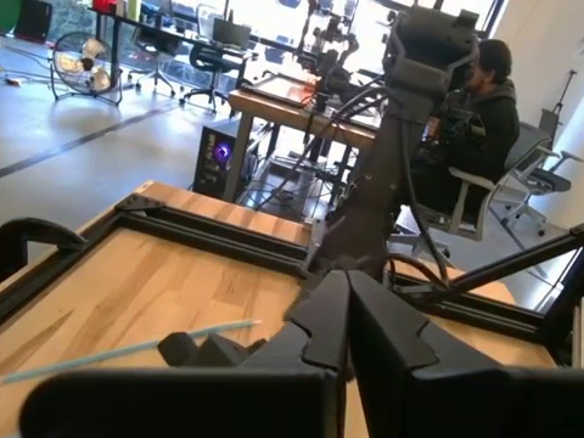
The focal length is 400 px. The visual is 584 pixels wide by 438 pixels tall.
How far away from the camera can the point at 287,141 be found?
10.284 feet

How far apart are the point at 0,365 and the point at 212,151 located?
229.2 cm

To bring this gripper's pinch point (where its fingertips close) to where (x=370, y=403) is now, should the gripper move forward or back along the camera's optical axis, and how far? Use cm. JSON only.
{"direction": "back", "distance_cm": 2.7}

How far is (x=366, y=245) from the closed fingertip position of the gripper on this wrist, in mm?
275

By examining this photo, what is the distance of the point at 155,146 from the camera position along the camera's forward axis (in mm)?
3429

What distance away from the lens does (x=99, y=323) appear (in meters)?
0.464

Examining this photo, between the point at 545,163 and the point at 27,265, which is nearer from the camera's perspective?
the point at 27,265

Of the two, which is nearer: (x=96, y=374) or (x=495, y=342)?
(x=96, y=374)

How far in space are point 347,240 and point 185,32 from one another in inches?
174.47

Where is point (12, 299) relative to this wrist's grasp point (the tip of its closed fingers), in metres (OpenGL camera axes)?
(-0.327, -0.070, -0.343)

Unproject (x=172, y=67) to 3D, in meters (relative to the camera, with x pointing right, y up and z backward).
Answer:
(-1.354, 1.717, -4.546)

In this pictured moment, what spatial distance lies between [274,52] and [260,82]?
6.928 ft

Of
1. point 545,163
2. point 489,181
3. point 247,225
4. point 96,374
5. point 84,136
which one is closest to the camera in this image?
point 96,374

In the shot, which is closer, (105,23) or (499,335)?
(499,335)

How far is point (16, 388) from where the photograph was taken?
0.373 m

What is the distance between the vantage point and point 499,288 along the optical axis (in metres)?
0.777

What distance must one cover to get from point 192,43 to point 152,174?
1.915m

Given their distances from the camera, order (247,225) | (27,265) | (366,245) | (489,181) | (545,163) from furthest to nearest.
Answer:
1. (545,163)
2. (489,181)
3. (247,225)
4. (27,265)
5. (366,245)

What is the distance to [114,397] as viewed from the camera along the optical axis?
0.119ft

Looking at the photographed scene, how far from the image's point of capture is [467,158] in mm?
2123

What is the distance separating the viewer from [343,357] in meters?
0.066

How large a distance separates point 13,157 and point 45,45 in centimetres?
253.6

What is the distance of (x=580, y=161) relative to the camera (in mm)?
3596

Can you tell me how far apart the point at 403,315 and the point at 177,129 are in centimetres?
414.5

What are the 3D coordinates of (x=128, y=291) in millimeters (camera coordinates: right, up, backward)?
(-213, -95, -524)

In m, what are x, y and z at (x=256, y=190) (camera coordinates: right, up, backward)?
(-0.235, 0.189, -2.643)

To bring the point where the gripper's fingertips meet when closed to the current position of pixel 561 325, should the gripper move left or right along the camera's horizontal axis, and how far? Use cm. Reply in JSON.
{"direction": "right", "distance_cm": 42.9}
